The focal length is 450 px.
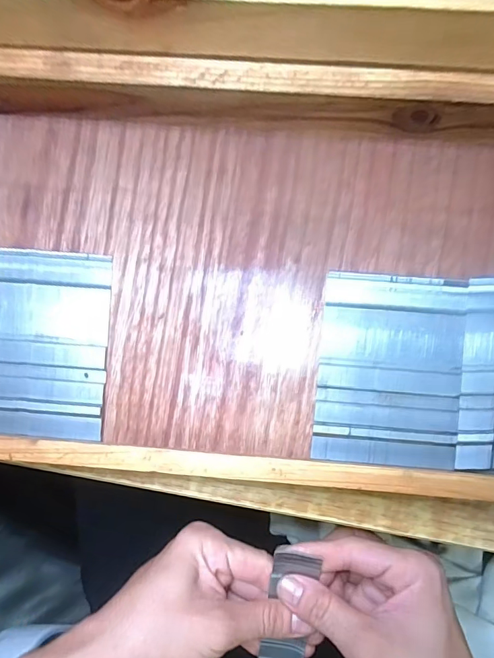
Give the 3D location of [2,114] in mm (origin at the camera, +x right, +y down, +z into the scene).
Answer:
(-133, -103, 304)

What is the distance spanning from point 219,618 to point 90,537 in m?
0.341

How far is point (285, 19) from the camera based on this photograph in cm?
25.0

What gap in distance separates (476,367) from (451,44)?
0.143 m

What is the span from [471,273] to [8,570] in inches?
27.04

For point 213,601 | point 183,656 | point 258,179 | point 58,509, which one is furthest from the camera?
point 58,509

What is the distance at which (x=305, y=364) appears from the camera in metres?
0.253

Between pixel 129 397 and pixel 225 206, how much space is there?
0.386ft

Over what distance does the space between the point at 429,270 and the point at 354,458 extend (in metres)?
0.109

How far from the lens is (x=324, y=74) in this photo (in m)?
0.260

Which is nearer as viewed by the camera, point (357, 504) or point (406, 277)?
point (357, 504)

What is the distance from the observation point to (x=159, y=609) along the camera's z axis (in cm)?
21.1

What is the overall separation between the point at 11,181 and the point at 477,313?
0.878 ft

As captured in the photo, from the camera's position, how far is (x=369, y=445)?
9.29 inches

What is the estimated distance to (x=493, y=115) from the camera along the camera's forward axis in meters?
0.257

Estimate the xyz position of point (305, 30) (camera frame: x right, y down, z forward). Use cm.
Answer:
(2.7, -12.0, 25.3)

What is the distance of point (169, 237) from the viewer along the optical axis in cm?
27.9

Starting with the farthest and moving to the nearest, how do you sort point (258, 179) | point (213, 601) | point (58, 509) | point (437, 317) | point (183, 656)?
1. point (58, 509)
2. point (258, 179)
3. point (437, 317)
4. point (213, 601)
5. point (183, 656)

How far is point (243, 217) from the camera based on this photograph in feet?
0.913

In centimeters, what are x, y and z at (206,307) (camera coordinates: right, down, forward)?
(-2.2, -0.4, 26.7)

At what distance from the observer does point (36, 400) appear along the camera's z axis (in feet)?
0.851

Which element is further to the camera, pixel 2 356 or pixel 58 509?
pixel 58 509

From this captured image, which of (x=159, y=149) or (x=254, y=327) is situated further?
(x=159, y=149)
